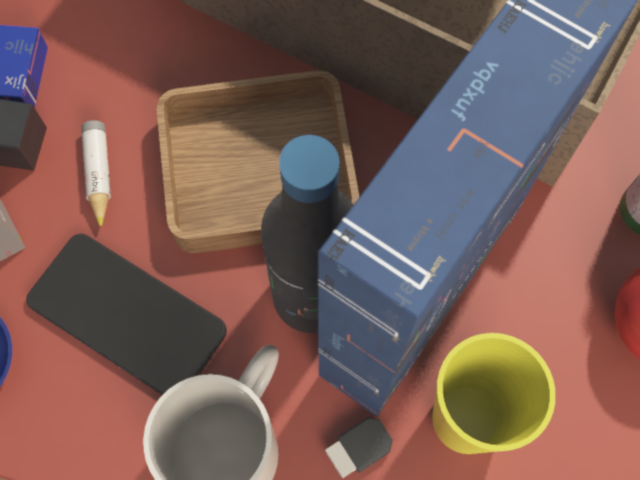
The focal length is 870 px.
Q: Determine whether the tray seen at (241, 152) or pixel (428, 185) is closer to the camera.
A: That's pixel (428, 185).
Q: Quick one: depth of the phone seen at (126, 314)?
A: Looks like 63.9 cm.
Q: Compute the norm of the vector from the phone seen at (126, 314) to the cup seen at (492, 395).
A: The distance is about 26.9 cm.
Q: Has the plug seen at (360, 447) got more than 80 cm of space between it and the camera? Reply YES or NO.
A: NO
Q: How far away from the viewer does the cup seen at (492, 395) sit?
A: It's 61.5 cm away.
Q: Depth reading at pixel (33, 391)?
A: Its depth is about 62.8 cm.
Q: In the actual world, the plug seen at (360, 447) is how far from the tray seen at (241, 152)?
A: 24.6 cm or so.
